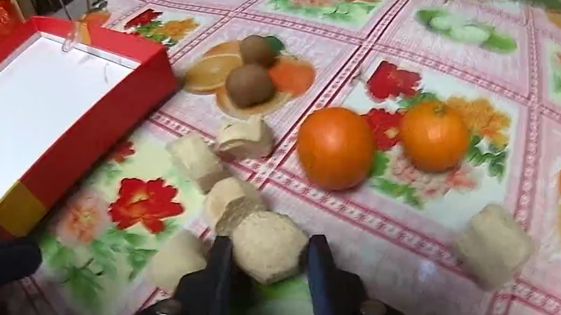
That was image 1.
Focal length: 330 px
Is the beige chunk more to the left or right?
right
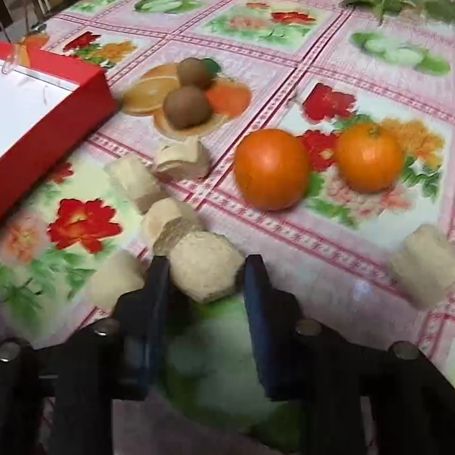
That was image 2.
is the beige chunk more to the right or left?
right
